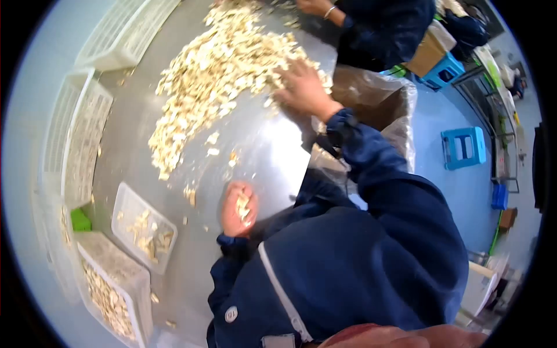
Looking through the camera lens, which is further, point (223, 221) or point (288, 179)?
point (288, 179)

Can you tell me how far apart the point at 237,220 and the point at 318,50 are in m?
0.545

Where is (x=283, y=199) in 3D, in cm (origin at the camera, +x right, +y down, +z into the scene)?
(2.4, 7.7, 43.7)

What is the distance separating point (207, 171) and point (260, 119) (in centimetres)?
18.9

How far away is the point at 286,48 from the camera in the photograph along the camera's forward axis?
440 millimetres

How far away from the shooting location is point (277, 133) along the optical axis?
17.12 inches

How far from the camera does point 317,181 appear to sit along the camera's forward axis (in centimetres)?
54.5

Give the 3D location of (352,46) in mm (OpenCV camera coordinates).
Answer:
(259, -401, 445)

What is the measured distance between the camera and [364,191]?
12.83 inches

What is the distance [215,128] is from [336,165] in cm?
37.5

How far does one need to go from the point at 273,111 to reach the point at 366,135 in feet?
0.770

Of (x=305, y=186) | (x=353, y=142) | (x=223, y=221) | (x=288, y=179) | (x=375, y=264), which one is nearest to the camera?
(x=375, y=264)

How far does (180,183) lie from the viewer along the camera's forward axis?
435 millimetres

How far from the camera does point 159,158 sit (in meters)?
0.430

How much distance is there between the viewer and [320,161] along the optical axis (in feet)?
1.769

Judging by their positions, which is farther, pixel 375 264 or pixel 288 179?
pixel 288 179

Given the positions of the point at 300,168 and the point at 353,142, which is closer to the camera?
the point at 353,142

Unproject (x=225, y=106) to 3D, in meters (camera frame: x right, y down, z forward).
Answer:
(-0.125, -0.160, 0.438)

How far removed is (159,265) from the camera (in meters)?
0.407

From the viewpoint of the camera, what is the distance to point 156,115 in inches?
17.83

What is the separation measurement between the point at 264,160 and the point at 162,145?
0.953 ft

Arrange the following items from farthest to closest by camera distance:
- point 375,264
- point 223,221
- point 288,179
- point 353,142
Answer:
point 288,179
point 223,221
point 353,142
point 375,264

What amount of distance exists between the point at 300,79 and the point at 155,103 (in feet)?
1.472
